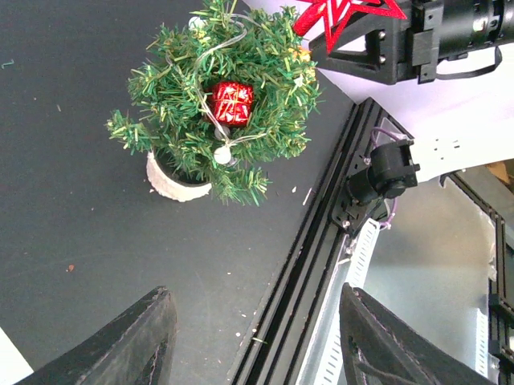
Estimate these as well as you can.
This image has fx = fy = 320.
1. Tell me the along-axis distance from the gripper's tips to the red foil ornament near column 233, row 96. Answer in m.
0.206 metres forward.
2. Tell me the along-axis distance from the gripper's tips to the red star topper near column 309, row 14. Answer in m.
0.196 metres forward.
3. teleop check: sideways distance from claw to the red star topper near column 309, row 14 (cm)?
It's 3.5 centimetres right.
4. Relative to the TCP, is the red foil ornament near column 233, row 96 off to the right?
no
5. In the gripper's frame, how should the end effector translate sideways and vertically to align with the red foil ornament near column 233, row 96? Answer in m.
Shift 0.025 metres left and 0.031 metres up.
